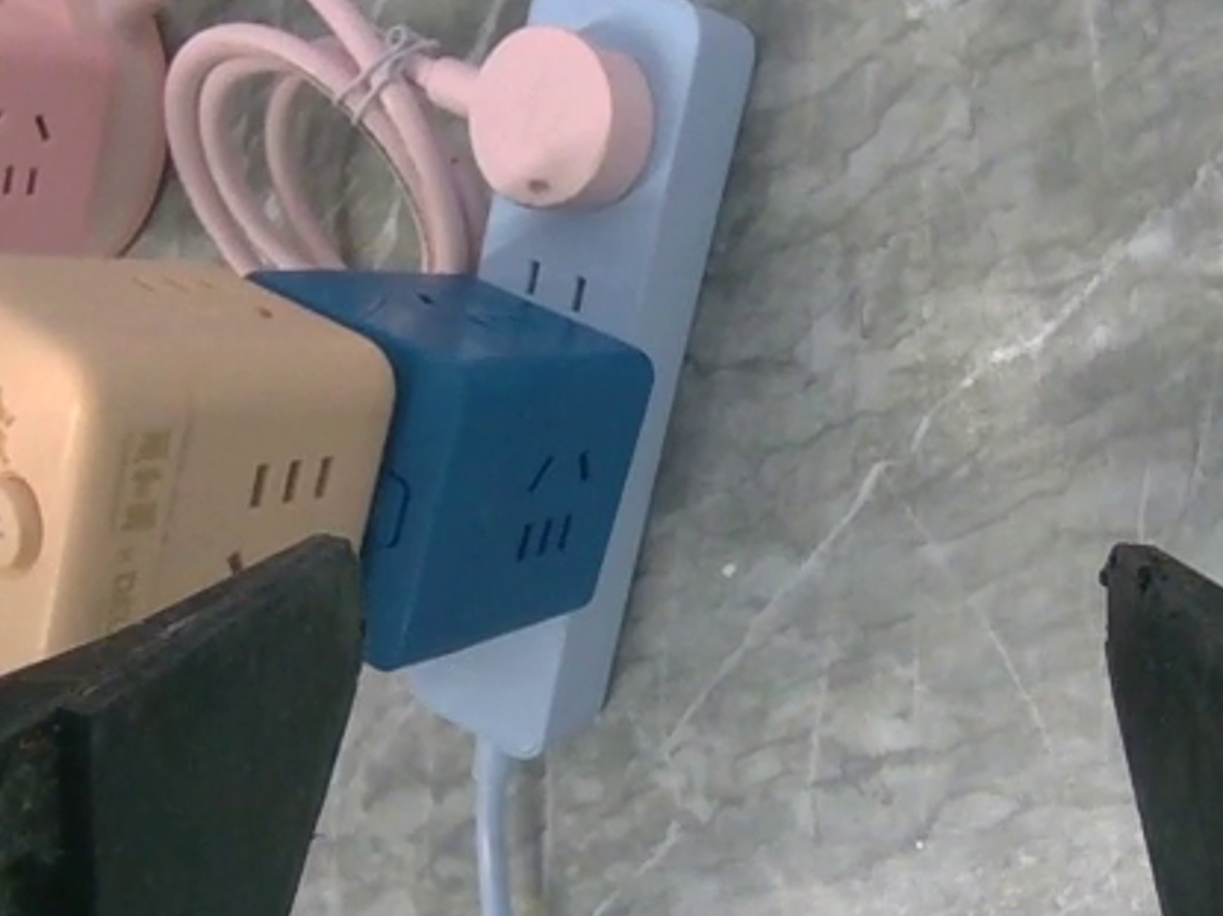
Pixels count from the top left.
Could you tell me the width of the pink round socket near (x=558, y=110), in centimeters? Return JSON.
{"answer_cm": 3.8}
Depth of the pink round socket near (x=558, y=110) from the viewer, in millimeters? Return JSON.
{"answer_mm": 251}
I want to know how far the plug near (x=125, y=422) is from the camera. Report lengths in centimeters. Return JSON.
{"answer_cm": 17.4}
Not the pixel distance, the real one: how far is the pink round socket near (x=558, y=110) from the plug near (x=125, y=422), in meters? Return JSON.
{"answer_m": 0.108}
